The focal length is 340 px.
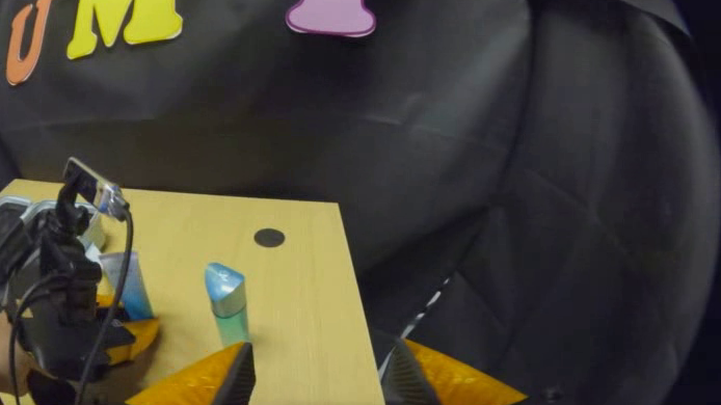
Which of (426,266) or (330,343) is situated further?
(426,266)

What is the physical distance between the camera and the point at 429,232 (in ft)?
2.948

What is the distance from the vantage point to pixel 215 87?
24.18 inches

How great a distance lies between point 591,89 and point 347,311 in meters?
0.698

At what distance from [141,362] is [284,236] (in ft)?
1.237

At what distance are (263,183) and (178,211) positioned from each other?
8.14 inches

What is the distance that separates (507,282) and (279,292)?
59.9 centimetres

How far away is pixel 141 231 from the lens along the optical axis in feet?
1.830

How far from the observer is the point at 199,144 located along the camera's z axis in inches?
26.54

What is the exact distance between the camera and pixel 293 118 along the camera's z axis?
68.6cm

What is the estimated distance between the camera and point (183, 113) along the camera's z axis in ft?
2.061

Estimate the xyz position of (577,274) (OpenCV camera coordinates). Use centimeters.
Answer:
(47.6, 16.3, 61.6)

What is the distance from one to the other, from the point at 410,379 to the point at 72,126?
895 millimetres

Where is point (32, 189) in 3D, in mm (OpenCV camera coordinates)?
(-819, -61, 557)

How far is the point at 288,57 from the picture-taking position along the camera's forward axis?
61.5cm

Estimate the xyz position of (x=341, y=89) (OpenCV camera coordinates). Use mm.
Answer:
(-34, -266, 672)

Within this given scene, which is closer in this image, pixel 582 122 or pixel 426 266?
pixel 582 122

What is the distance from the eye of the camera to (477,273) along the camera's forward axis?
91.7 centimetres

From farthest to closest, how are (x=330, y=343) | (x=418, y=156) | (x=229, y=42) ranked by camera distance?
(x=418, y=156) → (x=229, y=42) → (x=330, y=343)

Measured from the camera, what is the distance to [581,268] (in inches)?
23.94

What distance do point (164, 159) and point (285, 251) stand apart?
384mm

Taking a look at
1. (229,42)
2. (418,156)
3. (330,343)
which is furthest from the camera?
(418,156)

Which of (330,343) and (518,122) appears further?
(518,122)
